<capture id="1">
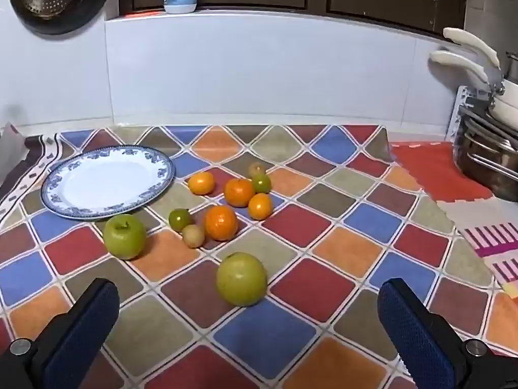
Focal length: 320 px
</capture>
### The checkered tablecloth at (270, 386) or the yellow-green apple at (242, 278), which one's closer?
The checkered tablecloth

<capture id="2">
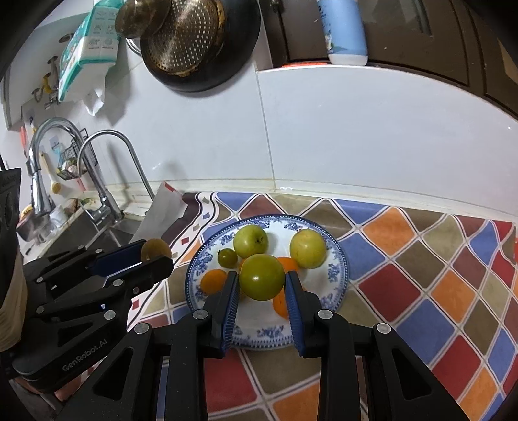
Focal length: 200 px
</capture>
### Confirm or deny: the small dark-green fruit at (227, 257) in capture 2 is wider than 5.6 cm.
No

